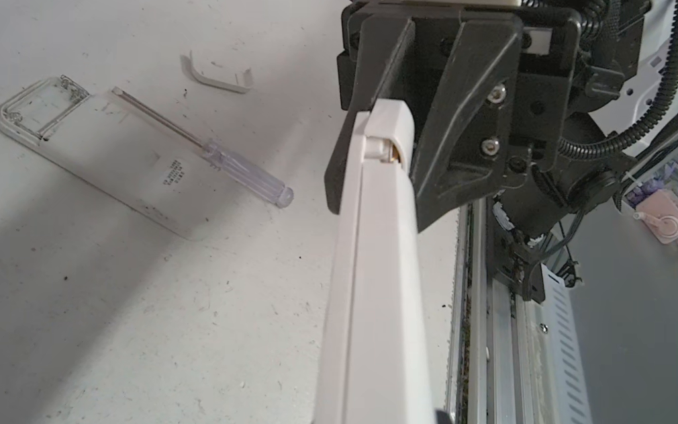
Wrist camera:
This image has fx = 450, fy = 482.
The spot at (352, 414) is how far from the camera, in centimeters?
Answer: ~5.8 cm.
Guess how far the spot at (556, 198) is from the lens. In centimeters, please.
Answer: ~43.8 cm.
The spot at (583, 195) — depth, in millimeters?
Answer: ~429 mm.
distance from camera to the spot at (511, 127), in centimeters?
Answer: ~18.6 cm.
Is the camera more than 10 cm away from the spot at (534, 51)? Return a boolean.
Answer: True
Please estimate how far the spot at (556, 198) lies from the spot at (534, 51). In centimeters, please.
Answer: ~29.7 cm.
